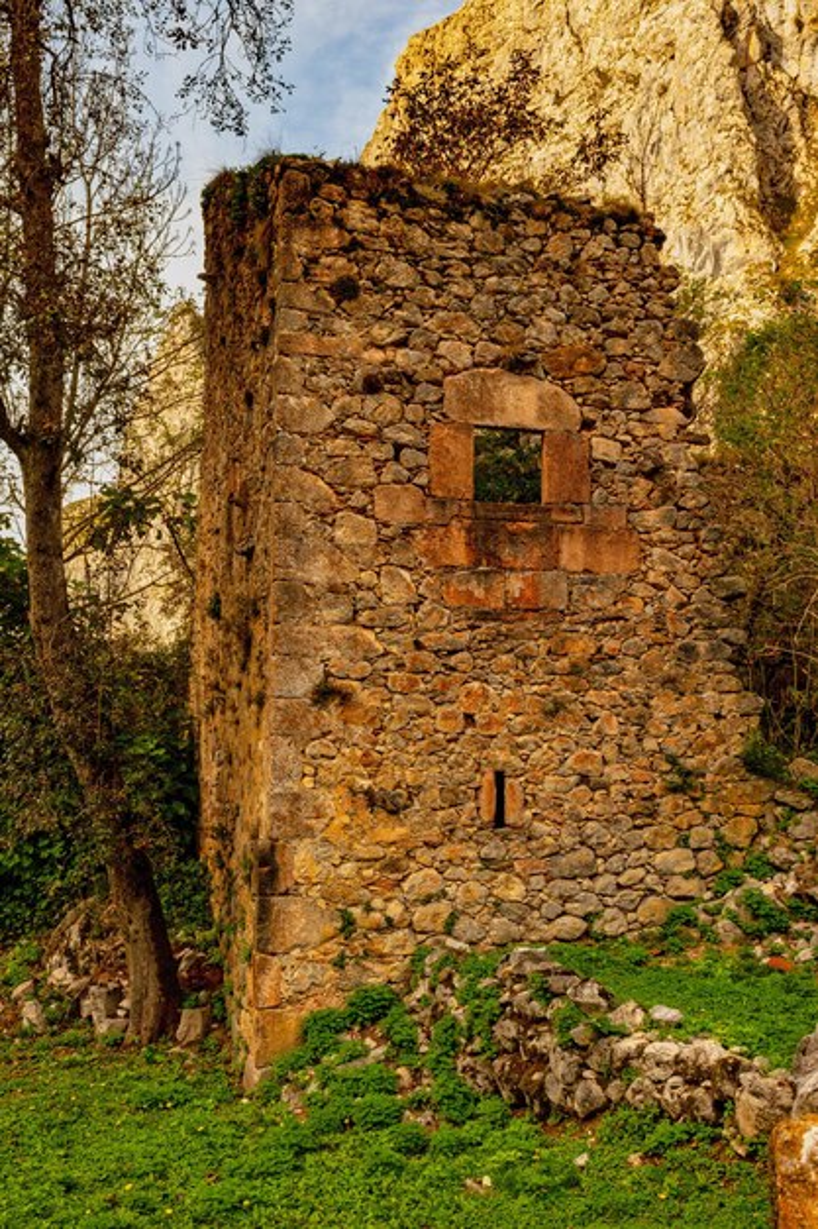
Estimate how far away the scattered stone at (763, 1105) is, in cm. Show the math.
Opposite edges: (755, 1070), (755, 1140)
Physical span ≈ 30.9 cm
Span in pixels = 1140 − 1070 = 70 px
Focal length ≈ 1130 px
Depth = focal length × physical span ÷ span in pixels = 1130 × 30.9 ÷ 70 = 498.8 cm
